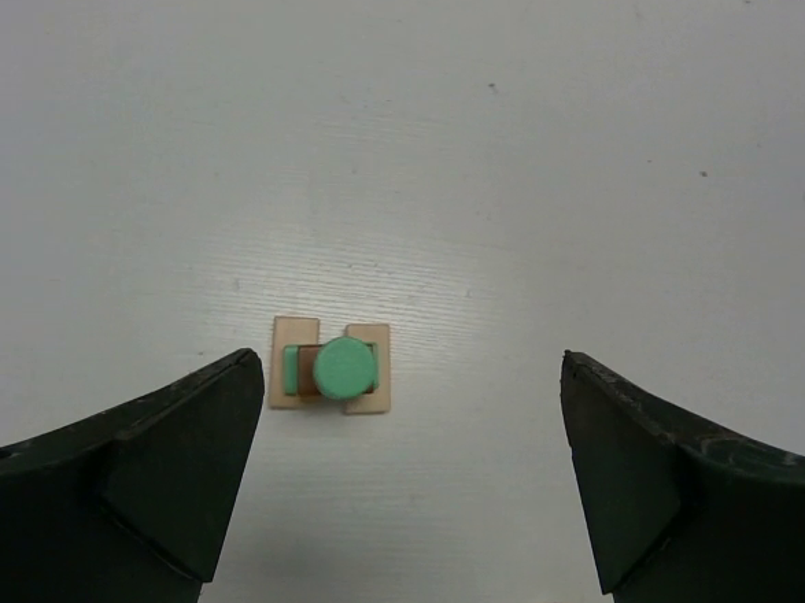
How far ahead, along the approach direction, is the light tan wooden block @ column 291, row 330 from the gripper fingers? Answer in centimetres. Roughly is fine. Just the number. 13
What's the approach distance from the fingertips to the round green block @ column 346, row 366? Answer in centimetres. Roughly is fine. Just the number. 6
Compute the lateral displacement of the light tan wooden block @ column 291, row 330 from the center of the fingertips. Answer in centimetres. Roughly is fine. 9 left
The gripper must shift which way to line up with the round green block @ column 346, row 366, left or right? left
